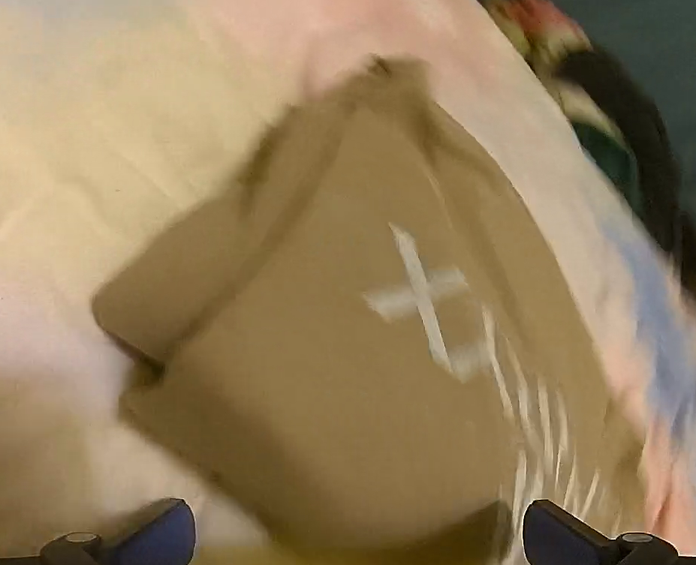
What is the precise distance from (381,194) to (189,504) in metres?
0.114

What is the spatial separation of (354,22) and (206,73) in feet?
0.518

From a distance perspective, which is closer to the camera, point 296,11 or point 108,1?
point 108,1

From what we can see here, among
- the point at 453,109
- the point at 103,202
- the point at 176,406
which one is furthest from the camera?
the point at 453,109

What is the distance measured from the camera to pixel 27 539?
103mm

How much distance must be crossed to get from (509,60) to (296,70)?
0.358m

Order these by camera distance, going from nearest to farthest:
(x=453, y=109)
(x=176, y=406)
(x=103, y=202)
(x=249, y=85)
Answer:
(x=176, y=406) → (x=103, y=202) → (x=249, y=85) → (x=453, y=109)

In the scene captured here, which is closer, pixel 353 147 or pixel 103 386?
pixel 103 386

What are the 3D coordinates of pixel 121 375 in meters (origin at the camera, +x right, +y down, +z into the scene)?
(-0.059, 0.023, 0.137)

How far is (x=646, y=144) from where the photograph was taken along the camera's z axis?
114.2 centimetres

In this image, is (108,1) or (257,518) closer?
(257,518)

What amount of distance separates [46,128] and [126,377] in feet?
0.264

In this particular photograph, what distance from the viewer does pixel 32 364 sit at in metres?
0.121

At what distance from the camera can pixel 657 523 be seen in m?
0.356

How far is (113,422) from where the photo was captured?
0.130 metres

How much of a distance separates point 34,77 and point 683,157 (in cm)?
181.9

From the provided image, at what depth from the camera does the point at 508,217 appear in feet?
0.757

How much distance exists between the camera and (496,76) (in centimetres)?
48.5

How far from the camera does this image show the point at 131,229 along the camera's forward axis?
0.156 m

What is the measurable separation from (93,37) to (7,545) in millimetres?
166

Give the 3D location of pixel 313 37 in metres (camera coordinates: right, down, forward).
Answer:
(-0.019, -0.135, 0.288)

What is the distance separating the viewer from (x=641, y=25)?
4.319 feet

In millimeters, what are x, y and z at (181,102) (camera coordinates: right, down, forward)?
(-60, -67, 193)
